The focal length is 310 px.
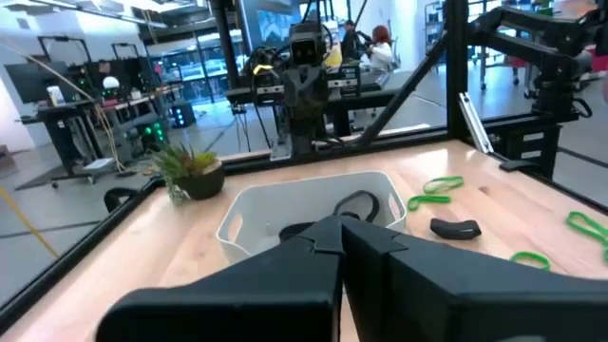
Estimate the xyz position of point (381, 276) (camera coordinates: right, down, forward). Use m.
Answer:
(0.017, 0.023, 0.070)

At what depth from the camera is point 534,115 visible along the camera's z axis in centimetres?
71.6

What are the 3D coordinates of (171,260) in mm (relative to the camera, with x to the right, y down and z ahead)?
(-190, 122, 431)

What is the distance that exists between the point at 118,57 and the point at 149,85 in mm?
489

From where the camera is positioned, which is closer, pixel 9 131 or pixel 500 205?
pixel 500 205

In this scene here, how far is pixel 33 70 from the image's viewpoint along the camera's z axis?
3.207m

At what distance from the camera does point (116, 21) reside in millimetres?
4125

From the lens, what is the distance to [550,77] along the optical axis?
67.7cm

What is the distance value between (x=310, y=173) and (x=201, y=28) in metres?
4.278

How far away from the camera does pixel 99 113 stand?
11.599 ft

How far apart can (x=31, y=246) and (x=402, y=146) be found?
2.853 meters

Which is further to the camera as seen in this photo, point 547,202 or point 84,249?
point 84,249

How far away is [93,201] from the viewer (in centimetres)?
295.8

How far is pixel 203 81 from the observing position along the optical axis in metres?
4.301

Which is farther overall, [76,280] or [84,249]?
[84,249]

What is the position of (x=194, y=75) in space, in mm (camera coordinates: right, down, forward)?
(-1562, -1374, 4267)

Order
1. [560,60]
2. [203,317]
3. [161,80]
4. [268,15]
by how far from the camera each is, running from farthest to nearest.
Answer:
[161,80]
[268,15]
[560,60]
[203,317]

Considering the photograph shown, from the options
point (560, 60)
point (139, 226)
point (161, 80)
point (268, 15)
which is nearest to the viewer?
point (139, 226)

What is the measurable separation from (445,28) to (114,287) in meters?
0.752

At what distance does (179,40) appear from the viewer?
4.214 metres

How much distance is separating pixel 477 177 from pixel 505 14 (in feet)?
1.478

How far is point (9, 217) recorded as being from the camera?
2915 mm

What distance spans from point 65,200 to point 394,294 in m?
3.938
